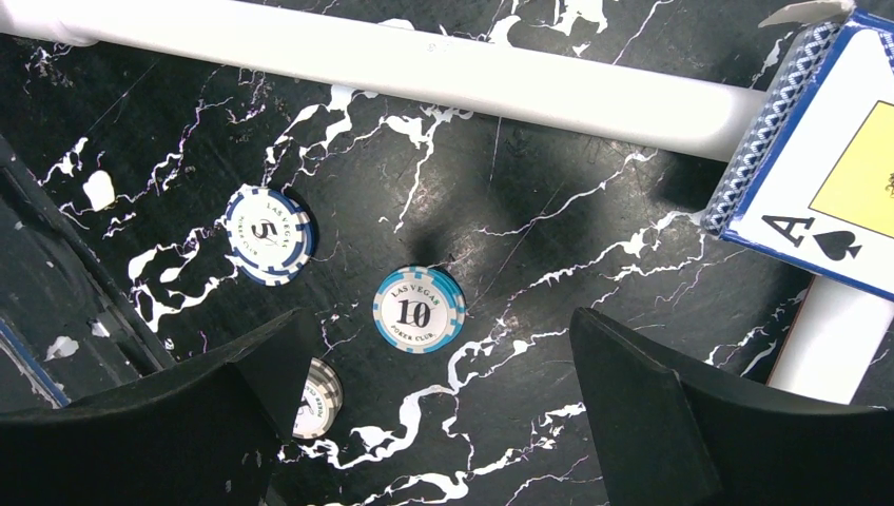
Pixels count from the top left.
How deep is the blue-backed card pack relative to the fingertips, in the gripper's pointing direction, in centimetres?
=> I'd say 1.4 cm.
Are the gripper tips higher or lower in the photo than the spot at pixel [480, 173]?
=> In the photo, the gripper tips appear lower than the spot at pixel [480, 173].
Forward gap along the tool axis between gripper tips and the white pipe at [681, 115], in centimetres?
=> Close to 5.2 cm.
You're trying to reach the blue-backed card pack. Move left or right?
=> I'd say right.
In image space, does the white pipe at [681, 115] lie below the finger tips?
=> No.
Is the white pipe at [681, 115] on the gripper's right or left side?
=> It's right for the white pipe at [681, 115].
